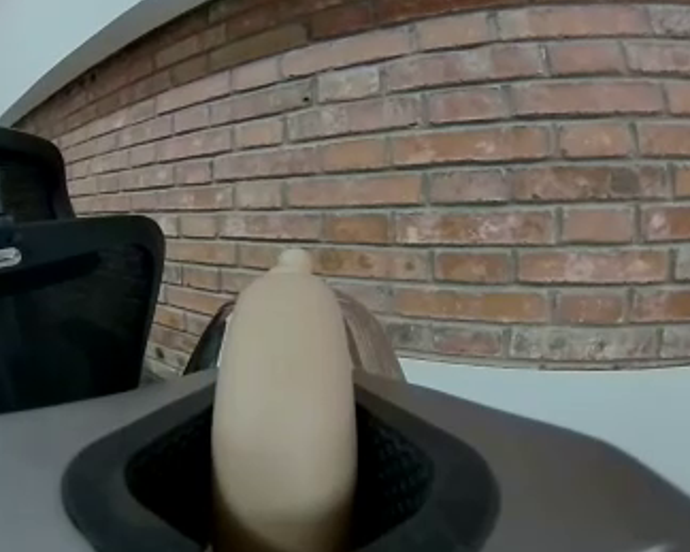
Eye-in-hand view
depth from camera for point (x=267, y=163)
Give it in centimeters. 56.1
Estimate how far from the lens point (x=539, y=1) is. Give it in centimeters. 34.5
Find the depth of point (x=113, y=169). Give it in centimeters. 73.2
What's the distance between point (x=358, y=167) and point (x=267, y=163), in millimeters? 181
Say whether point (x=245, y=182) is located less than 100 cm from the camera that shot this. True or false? True
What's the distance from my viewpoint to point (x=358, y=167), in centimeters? 50.5
